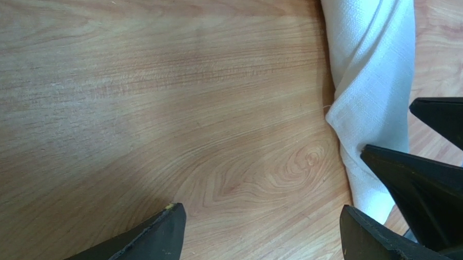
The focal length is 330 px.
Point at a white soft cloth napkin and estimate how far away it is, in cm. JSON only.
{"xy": [367, 8], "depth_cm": 19.5}
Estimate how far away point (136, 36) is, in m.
0.127
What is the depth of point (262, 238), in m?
0.209
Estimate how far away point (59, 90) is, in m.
0.110
